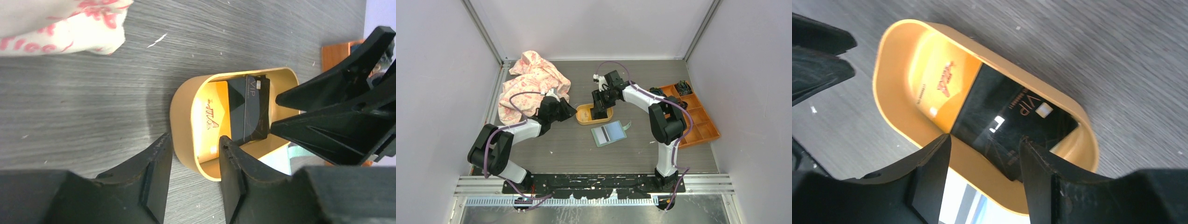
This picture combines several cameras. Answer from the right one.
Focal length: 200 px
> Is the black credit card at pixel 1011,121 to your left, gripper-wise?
No.
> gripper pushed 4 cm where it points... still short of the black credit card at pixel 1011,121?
No.
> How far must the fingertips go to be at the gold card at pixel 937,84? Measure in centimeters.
About 7.9 cm.
